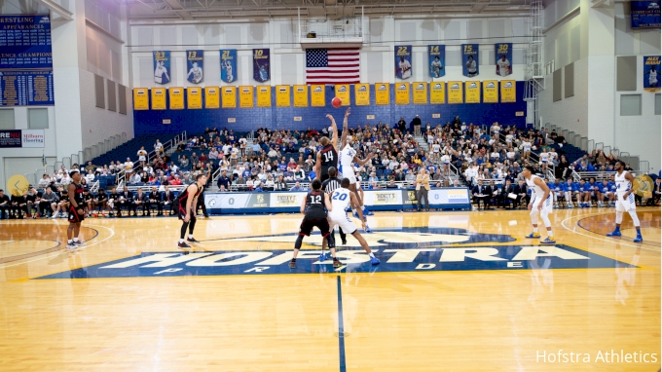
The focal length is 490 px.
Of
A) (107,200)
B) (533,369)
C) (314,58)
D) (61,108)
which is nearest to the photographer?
(533,369)

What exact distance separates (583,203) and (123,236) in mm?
18832

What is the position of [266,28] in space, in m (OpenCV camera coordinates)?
(-4.39, -10.65, 32.94)

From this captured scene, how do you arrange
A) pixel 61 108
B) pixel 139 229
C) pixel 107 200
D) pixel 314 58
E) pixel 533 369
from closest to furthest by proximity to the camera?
1. pixel 533 369
2. pixel 139 229
3. pixel 107 200
4. pixel 61 108
5. pixel 314 58

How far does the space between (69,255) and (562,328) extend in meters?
9.92

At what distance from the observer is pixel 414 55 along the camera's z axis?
3294 cm

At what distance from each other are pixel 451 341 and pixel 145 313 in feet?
11.8

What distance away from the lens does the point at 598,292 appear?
20.8ft

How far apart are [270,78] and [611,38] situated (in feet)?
67.5

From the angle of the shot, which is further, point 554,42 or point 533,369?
point 554,42

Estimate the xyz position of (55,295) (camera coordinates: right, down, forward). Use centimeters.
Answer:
(-390, 155, 689)

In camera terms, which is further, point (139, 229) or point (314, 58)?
point (314, 58)

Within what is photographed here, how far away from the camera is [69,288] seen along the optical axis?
729 cm

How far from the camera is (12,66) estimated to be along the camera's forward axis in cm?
2694

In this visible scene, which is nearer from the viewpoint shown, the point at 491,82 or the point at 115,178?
the point at 115,178

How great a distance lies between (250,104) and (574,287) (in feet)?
94.6

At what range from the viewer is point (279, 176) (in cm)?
2311

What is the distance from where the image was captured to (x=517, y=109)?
33.5 metres

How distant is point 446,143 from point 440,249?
19342 mm

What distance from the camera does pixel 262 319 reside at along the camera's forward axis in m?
5.51

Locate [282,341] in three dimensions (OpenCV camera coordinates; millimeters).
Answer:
(-477, 1536, 4809)

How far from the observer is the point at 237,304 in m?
6.20

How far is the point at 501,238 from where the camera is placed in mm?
11758
